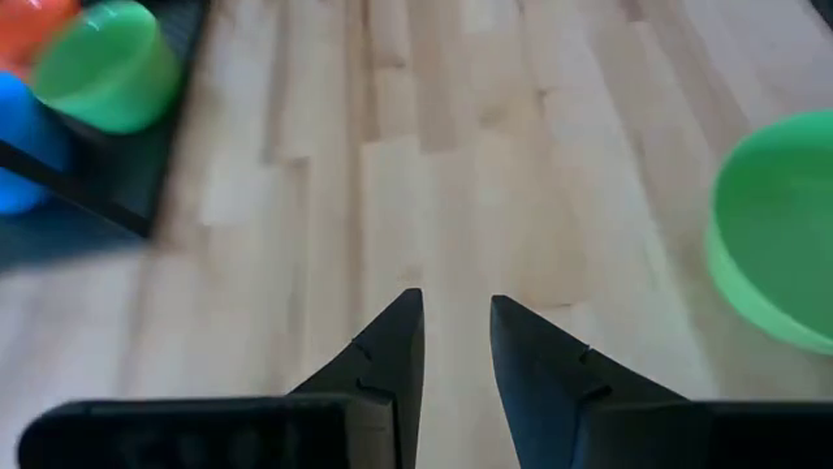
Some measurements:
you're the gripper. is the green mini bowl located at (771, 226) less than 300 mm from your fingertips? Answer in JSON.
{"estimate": true}
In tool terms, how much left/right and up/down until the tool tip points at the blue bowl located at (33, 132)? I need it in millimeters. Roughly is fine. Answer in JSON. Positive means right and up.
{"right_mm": -337, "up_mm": 19}
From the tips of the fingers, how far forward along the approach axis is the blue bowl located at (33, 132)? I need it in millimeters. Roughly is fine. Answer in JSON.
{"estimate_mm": 263}
